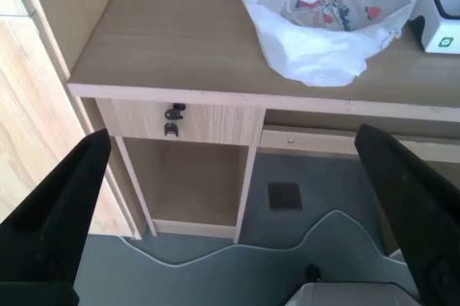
Suppose someone pokes the bag @ (329, 15) so it slides left in the picture; does it go toward the centre or away from the centre of the frame?
Toward the centre
If the hand sits mid-frame, which side of it, right or left, has more room to spare because of the bag @ (329, 15)?
Left
